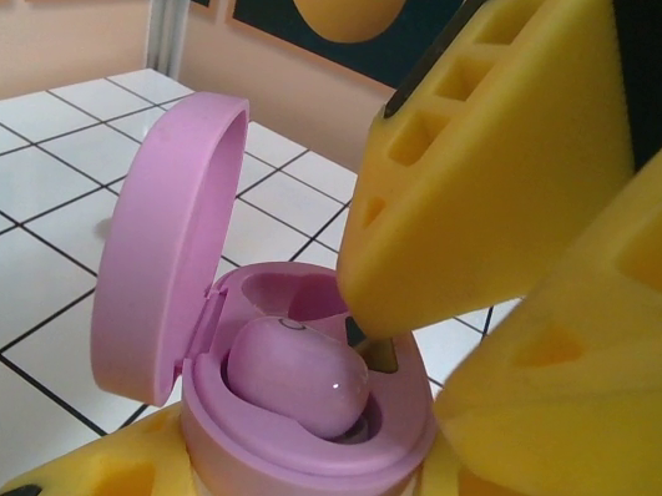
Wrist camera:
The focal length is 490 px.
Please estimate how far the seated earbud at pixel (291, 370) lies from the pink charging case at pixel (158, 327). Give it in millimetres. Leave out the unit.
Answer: 19
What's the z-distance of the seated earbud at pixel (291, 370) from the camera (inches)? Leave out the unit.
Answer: 2.7
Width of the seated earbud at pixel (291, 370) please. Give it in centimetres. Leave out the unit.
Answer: 1.3
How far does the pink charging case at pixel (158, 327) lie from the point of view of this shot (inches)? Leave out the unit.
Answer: 2.5
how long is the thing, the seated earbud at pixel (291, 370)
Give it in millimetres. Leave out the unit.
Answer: 21
